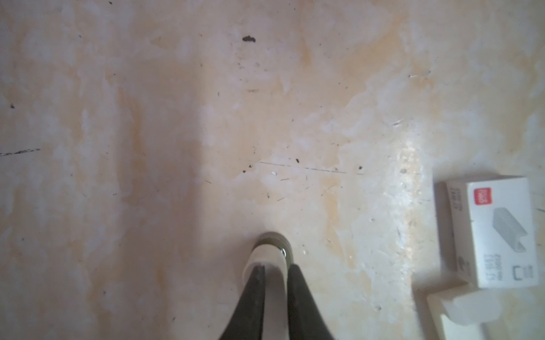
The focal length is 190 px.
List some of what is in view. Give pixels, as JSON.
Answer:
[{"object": "stapler", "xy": [265, 253]}]

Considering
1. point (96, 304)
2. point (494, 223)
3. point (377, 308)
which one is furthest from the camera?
point (96, 304)

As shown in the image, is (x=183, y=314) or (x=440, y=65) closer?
(x=440, y=65)

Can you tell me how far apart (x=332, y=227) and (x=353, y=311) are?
0.054m

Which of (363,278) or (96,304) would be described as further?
(96,304)

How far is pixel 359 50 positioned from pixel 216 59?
95 millimetres

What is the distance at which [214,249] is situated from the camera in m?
0.137

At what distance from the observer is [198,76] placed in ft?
0.444

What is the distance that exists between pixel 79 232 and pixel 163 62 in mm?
139

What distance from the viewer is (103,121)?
0.474 ft

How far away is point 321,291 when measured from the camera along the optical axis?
0.424 ft

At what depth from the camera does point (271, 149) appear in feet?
0.429

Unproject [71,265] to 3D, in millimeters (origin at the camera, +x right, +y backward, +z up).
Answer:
(-161, -151, -72)

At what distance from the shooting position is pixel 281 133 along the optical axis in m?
0.130

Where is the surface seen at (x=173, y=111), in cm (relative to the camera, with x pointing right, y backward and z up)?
(-7.4, -13.8, 3.8)

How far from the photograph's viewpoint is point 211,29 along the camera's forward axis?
0.438 ft

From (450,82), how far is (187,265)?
8.19 inches

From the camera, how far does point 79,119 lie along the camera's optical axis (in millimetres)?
147
